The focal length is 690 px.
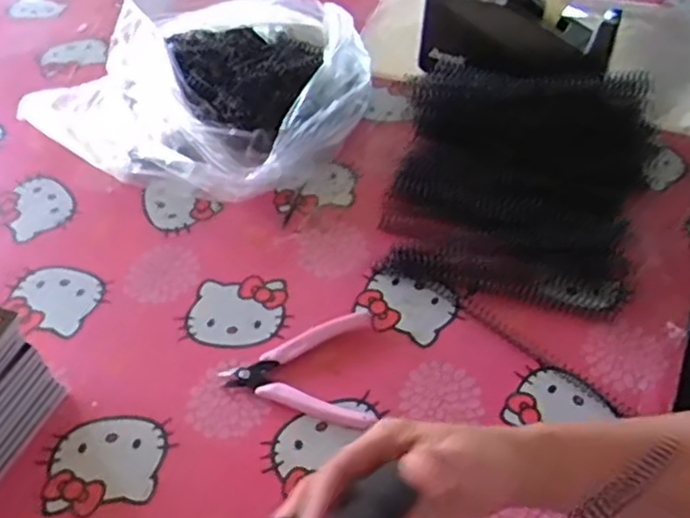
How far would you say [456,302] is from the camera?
0.579m

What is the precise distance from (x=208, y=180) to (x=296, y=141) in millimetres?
92

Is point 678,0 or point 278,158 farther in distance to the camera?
point 678,0

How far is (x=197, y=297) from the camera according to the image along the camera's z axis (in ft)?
1.930

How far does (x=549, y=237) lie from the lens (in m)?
0.607

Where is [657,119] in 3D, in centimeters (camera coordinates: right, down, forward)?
(32.7, -14.6, 72.2)

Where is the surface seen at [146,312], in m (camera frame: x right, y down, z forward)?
(-0.167, 0.045, 0.581)

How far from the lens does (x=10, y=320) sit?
48.0 cm

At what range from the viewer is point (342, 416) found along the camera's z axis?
50.9cm

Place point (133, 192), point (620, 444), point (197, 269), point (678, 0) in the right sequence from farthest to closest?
point (678, 0) → point (133, 192) → point (197, 269) → point (620, 444)

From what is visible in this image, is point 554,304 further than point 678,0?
No

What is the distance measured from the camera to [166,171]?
0.656 meters

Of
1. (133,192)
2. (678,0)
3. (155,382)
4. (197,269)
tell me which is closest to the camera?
(155,382)

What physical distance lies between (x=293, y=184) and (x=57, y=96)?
27.9cm

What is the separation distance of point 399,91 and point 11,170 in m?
0.418

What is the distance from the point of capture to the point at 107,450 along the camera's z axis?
49.8cm

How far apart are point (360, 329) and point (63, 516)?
0.252 m

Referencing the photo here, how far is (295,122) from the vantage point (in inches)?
26.16

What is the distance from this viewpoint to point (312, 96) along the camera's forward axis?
0.690 metres

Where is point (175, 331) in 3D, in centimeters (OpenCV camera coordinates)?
(-13.9, 5.9, 56.6)

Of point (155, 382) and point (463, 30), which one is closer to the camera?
point (155, 382)

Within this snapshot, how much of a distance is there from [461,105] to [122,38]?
37.8 centimetres

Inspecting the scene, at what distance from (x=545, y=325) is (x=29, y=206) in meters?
0.492
